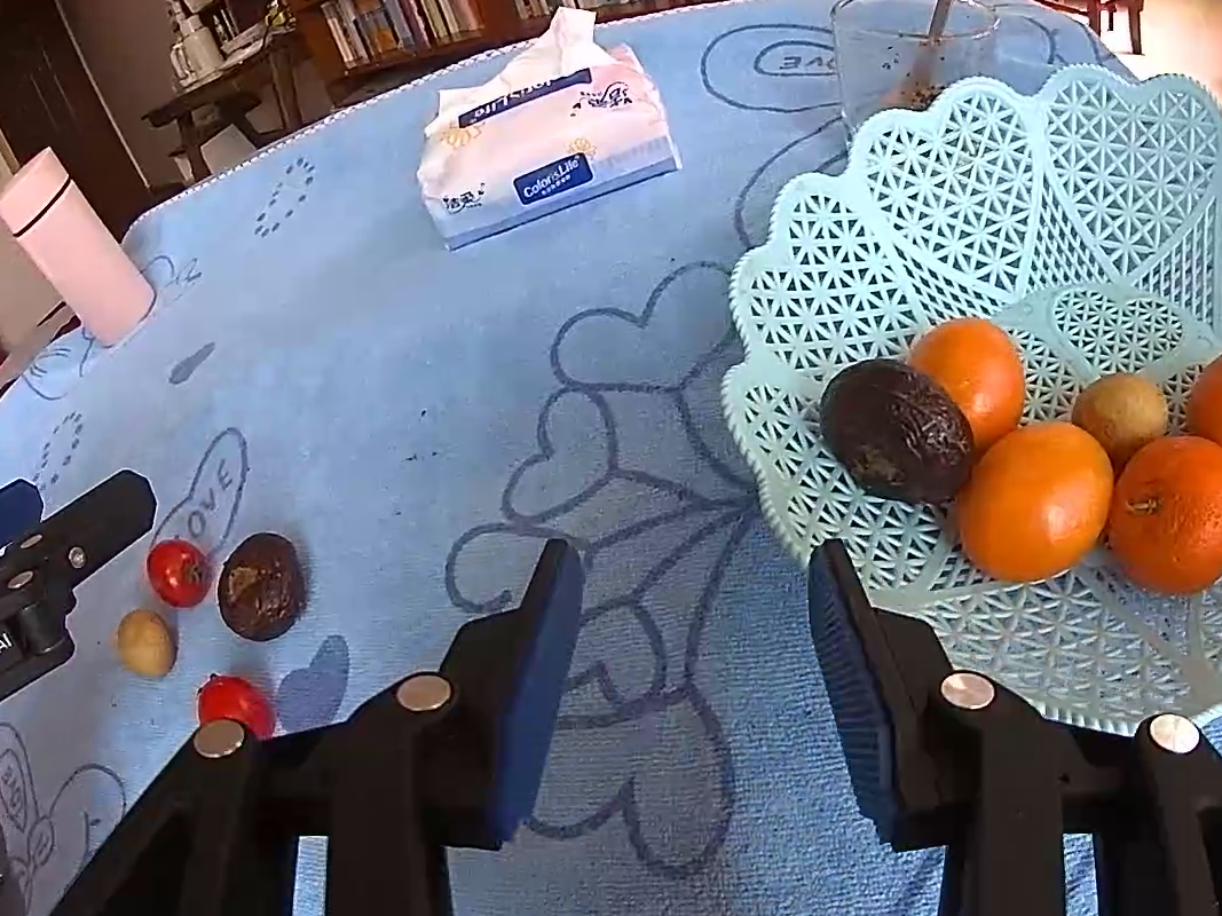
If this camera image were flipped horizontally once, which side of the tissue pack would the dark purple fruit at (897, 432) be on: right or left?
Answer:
Left.
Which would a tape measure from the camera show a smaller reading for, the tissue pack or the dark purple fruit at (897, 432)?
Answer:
The dark purple fruit.
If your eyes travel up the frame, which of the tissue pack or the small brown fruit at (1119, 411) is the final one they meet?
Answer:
The tissue pack.
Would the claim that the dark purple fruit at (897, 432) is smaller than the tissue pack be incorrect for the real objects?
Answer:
No.
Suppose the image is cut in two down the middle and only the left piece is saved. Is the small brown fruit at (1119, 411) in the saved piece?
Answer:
No.
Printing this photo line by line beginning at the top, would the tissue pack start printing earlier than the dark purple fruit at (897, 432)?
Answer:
Yes.
